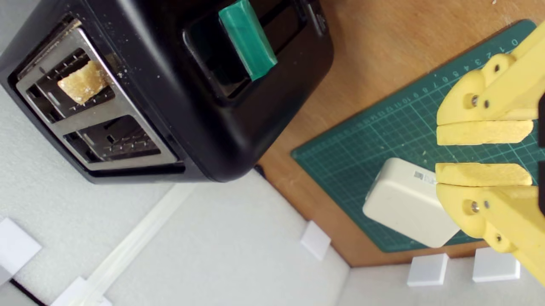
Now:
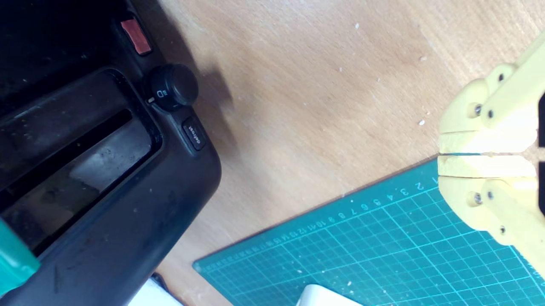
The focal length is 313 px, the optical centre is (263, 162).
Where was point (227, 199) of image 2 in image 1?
[328, 89]
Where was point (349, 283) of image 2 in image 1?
[424, 152]
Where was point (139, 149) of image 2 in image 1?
[294, 25]
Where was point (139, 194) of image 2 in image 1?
[296, 53]
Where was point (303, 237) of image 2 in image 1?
[389, 115]
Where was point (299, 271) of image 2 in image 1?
[382, 147]
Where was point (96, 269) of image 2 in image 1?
[281, 89]
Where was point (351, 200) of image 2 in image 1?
[435, 75]
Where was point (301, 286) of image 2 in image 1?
[381, 161]
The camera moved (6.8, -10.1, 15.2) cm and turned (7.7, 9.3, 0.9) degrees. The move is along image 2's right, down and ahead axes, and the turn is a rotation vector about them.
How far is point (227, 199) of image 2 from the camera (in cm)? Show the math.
In image 1: (328, 89)
Lens distortion: small
Corrected for the turn = (328, 89) rotated by (-7.7, -9.3, -0.9) degrees = (275, 133)
Shift in y = 133 - 199 = -66 px
Pixels from centre = 133 - 162 = -29 px
Depth = (focal length * move down - pixels from centre * move ahead) / shift = (313 * (-10.1) - (-29) * 15.2) / (-66) = (-3161.3 - (-440.8)) / (-66) = -2720.5 / (-66) = 41.2 cm
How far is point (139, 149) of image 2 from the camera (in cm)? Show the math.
In image 1: (294, 25)
Lens distortion: small
Corrected for the turn = (294, 25) rotated by (-7.7, -9.3, -0.9) degrees = (241, 73)
Shift in x = 241 - 139 = 102 px
Pixels from centre = 241 - 263 = -22 px
Depth = (focal length * move right - pixels from centre * move ahead) / shift = (313 * 6.8 - (-22) * 15.2) / 102 = (2128.4 - (-334.4)) / 102 = 2462.8 / 102 = 24.1 cm
